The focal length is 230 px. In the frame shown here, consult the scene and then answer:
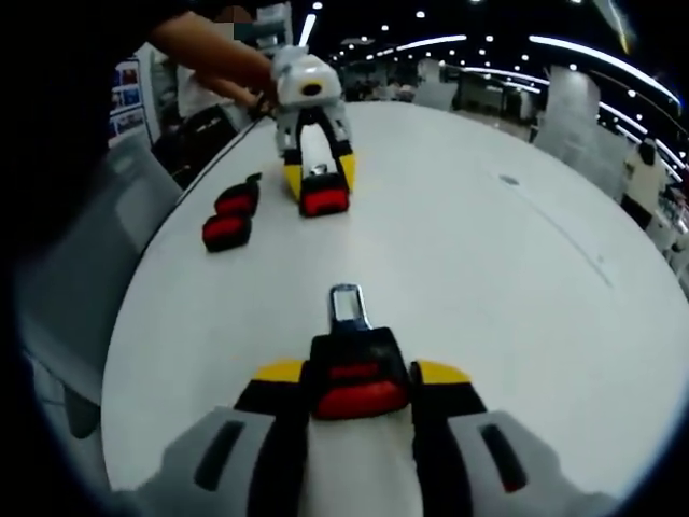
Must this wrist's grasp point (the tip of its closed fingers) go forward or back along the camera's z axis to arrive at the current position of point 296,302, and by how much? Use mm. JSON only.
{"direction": "forward", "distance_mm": 41}

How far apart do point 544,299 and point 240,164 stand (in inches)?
22.61

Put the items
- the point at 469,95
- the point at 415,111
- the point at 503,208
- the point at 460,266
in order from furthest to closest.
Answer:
the point at 469,95 → the point at 415,111 → the point at 503,208 → the point at 460,266

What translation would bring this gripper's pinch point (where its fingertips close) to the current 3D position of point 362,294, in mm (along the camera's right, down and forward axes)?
(3, -39, 43)

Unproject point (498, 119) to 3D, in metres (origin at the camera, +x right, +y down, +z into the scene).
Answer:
(3.426, -3.397, 3.664)

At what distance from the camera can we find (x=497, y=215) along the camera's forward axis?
241 mm

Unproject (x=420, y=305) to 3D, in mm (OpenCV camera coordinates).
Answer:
(50, 30, 159)

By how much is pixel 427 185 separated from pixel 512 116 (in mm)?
5679

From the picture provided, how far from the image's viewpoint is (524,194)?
29.1 cm

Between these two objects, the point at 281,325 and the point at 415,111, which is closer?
the point at 281,325

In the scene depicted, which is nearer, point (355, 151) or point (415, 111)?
point (355, 151)

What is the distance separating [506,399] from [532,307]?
86 millimetres

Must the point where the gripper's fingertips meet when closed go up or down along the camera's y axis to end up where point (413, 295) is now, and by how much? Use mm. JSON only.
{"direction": "up", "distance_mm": 38}

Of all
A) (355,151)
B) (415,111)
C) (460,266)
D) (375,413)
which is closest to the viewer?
(375,413)

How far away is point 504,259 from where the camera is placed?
0.188 metres

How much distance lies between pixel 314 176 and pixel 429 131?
1.629ft

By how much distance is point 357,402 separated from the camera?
89 millimetres

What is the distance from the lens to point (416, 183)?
0.299 meters

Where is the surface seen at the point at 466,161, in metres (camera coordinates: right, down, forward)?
(0.230, -0.208, 0.383)

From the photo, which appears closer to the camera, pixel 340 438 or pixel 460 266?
pixel 340 438

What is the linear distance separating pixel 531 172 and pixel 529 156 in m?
0.210

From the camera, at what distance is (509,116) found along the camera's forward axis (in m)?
3.418

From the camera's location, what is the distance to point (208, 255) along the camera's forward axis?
212 mm

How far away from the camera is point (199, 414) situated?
10.0 cm

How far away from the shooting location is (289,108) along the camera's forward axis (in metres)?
0.218

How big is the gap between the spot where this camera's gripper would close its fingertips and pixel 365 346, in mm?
25

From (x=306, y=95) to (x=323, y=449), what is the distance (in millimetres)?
314
